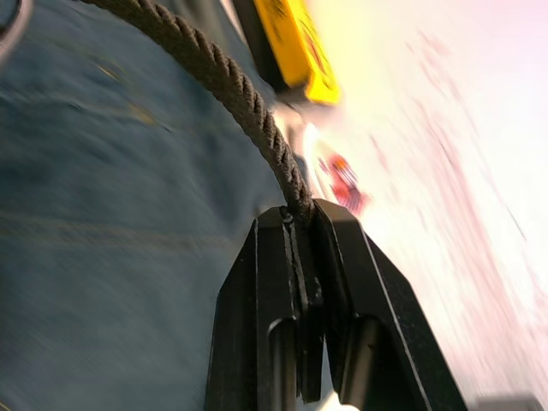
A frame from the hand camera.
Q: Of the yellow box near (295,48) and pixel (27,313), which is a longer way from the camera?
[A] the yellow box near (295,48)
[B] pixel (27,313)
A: [A] the yellow box near (295,48)
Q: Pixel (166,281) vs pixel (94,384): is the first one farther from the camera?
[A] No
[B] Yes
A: [B] Yes
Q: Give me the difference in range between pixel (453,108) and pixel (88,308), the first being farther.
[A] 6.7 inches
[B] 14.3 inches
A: [B] 14.3 inches
